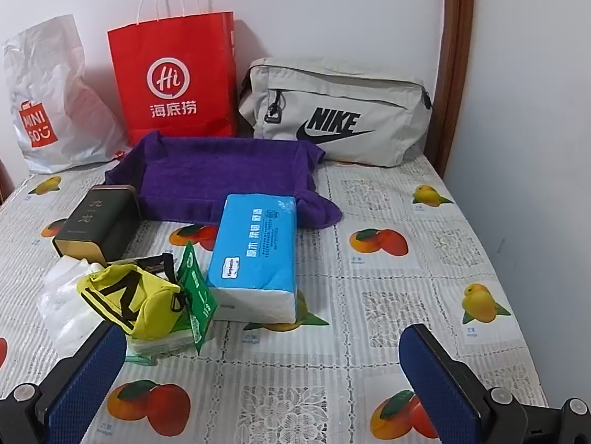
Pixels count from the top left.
An arm moving in from the image's left side grabs the first object it reaches horizontally. Which is it, the blue tissue pack or the yellow pouch?
the yellow pouch
Should a planner that only sees the left half of the picture be able to grasp the yellow pouch?
yes
Would panning the wrist camera slightly left bring the green packet near <199, 300> nearer the image centre?
yes
Does the green packet near <199, 300> fall inside the right half of the frame?
no
